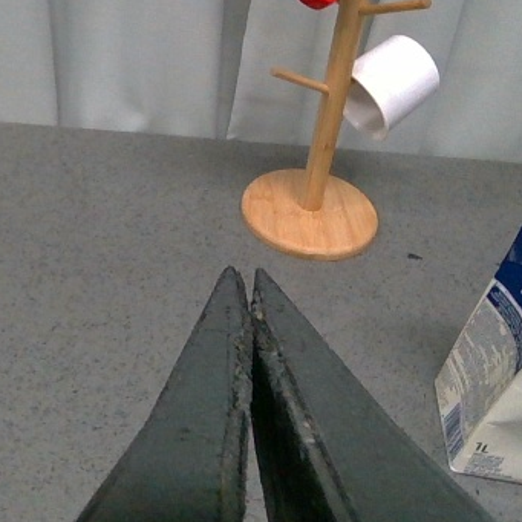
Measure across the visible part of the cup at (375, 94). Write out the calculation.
Physical size ≈ 9.2 cm
Edge pixels: (349, 121), (423, 47)
Size in pixels = √((423 − 349)² + (121 − 47)²) = 105 px
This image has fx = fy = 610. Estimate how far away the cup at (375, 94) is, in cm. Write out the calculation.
Depth = focal length × physical size / size in pixels = 610 × 9.2 / 105 = 53.4 cm
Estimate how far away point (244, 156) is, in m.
0.675
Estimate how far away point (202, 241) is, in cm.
55.1
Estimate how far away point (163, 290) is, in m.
0.496
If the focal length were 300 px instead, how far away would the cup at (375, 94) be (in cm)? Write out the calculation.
Depth = focal length × physical size / size in pixels = 300 × 9.2 / 105 = 26.3 cm
